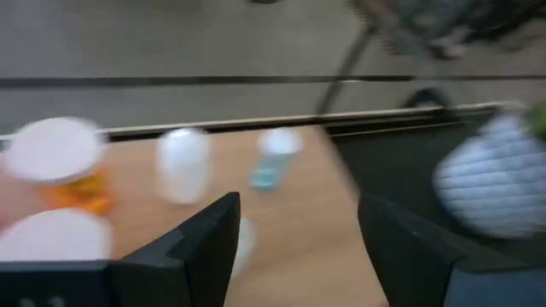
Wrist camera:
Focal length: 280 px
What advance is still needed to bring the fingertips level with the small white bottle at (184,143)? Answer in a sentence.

The along-axis distance from the fingertips to the small white bottle at (184,143) works out to 3 in.

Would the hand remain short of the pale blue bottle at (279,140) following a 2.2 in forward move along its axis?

Yes.

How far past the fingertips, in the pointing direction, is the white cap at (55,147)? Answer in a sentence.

Ignoring sideways offset, the white cap at (55,147) is ahead of the fingertips along the tool axis by 2 in.

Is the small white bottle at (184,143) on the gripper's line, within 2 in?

No.

